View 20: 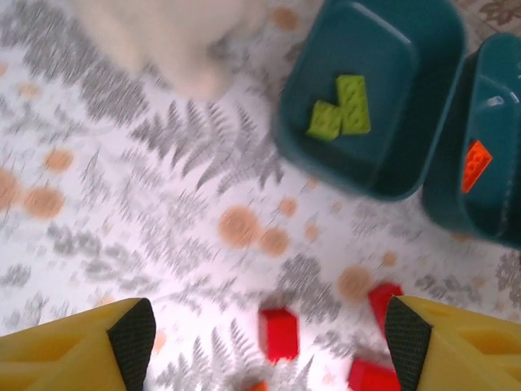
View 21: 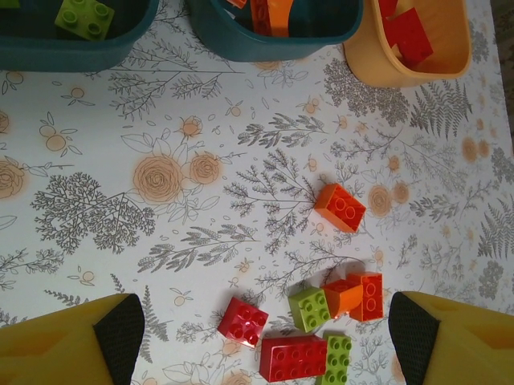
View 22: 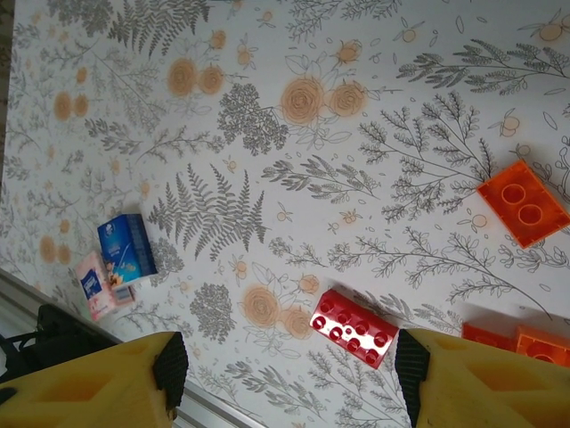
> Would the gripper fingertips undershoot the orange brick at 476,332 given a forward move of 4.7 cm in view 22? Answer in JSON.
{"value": true}
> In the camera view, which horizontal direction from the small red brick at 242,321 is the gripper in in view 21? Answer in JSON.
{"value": "right"}
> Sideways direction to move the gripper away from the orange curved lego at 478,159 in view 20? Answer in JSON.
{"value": "left"}
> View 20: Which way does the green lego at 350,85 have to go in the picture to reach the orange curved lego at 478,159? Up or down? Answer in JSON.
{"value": "down"}
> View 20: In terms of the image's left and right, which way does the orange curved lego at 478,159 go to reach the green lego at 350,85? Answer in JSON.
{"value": "left"}
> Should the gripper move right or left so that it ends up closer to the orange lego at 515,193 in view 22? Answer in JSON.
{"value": "right"}
